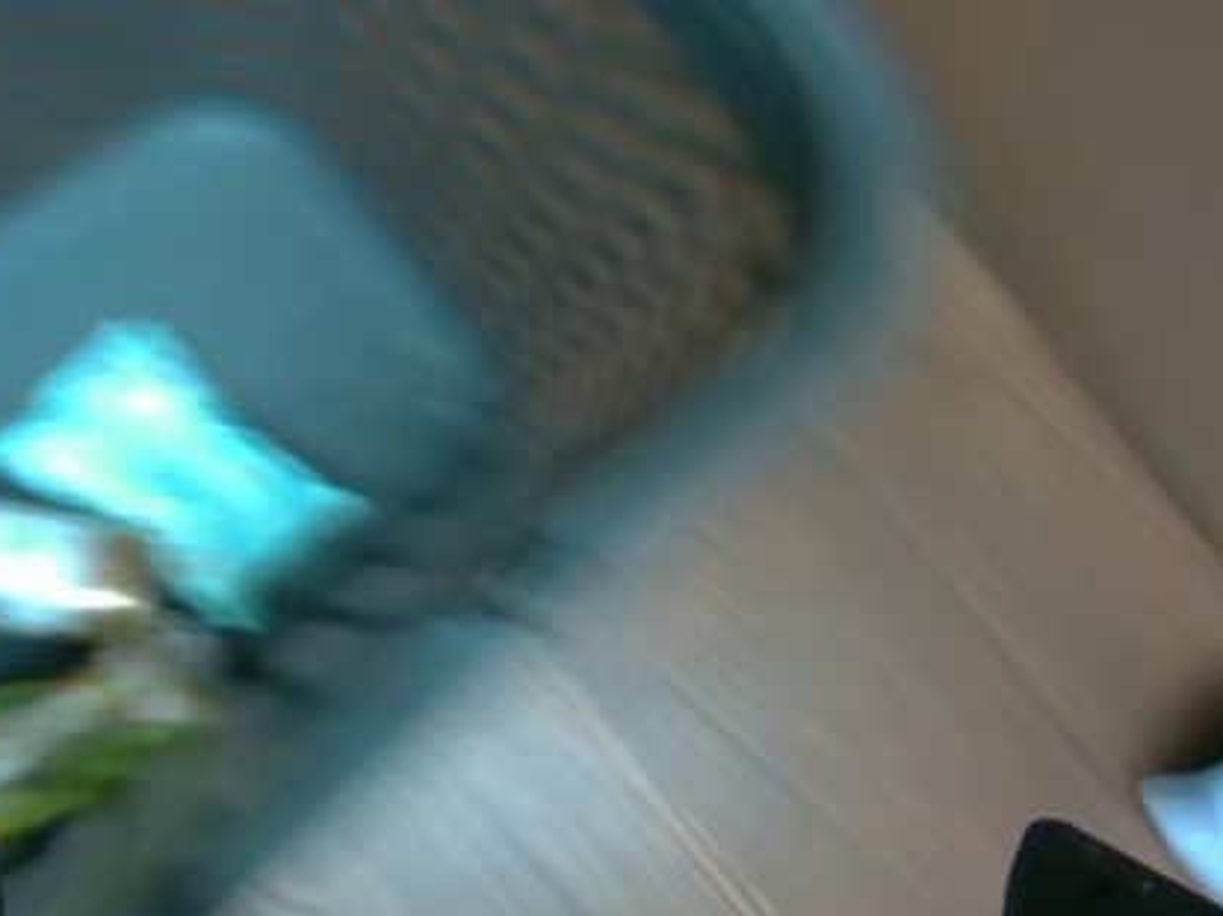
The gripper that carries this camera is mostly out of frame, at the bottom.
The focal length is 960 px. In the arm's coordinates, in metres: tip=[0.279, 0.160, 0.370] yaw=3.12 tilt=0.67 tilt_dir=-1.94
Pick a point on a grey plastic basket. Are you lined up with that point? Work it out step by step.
Grey plastic basket: pixel (497, 223)
Where the gripper would land if lowered straight down: (331, 771)
Gap right in the image: about 0.071 m
Gap up in the image: about 0.204 m
Image right, in the arm's axes = (cos(yaw), sin(yaw)) = (cos(3.12), sin(3.12)) = (-1.000, 0.022)
Image up, in the arm's axes = (-sin(yaw), cos(yaw)) = (-0.022, -1.000)
Move = gap right * image right + gap up * image up = 0.071 * (-1.000, 0.022) + 0.204 * (-0.022, -1.000) = (-0.075, -0.202) m
Target = tip + move = (0.279, 0.160) + (-0.075, -0.202) = (0.204, -0.042) m
Distance to move = sqrt((-0.075)^2 + (-0.202)^2) = 0.215 m
Lined up (within 0.02 m)? 0.215 >= 0.02, so no
